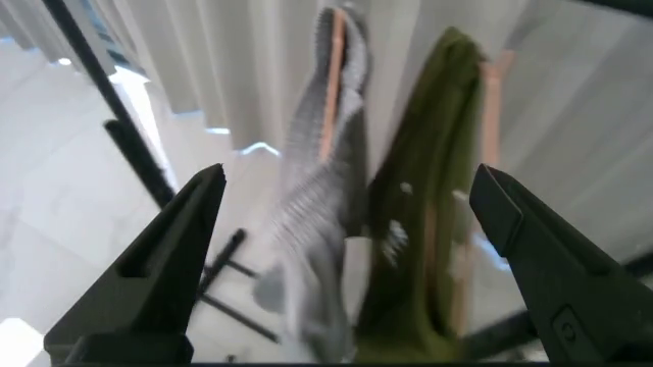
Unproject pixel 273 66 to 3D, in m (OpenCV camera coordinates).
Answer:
(-0.173, -0.408, 1.149)

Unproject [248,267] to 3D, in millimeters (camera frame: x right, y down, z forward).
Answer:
(-278, 307, 1218)

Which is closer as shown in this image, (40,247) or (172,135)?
(40,247)

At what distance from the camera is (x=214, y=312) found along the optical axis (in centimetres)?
112.3

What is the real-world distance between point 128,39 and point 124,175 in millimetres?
650

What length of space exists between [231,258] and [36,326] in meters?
0.64

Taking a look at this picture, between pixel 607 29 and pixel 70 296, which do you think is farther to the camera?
pixel 70 296

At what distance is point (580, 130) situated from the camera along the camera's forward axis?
815mm

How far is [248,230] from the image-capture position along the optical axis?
1315mm

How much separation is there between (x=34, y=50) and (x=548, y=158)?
2.54m

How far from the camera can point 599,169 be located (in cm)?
85.4

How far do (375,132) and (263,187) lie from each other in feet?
1.87

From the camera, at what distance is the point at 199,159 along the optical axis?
1500 mm

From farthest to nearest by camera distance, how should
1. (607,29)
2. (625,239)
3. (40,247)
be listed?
(40,247)
(625,239)
(607,29)

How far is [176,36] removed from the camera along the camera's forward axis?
1.30m

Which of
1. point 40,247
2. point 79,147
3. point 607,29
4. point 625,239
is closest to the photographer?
point 607,29

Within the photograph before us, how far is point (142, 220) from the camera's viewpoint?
130.7 cm

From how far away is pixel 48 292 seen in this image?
1.13 m

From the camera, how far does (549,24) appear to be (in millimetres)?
683

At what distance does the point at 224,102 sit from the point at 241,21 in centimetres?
34.5

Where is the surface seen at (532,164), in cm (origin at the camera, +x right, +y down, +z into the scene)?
(59.9, -5.6, 94.6)

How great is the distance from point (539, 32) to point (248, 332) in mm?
1152
